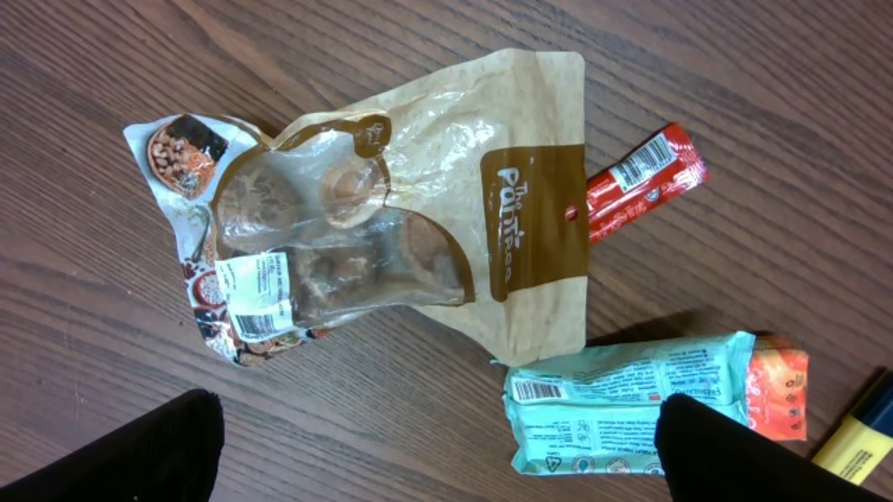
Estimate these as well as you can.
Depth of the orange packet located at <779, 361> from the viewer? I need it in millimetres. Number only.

236

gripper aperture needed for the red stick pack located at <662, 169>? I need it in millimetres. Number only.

30

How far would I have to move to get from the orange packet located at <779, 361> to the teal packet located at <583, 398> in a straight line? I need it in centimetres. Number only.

10.4

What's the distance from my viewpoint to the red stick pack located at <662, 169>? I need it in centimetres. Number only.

23.0

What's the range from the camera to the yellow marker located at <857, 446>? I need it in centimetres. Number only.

26.1

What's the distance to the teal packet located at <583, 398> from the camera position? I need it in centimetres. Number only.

24.0

